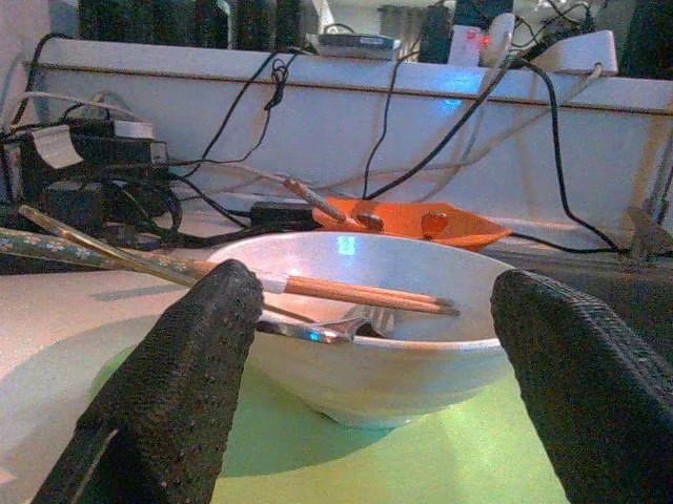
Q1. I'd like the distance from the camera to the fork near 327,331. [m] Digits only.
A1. 0.131

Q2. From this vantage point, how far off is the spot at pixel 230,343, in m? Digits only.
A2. 0.082

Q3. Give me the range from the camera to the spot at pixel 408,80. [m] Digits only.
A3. 0.548

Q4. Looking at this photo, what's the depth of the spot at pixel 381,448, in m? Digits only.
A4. 0.177

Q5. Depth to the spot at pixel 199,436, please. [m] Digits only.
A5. 0.066

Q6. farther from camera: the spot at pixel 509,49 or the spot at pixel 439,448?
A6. spot at pixel 509,49

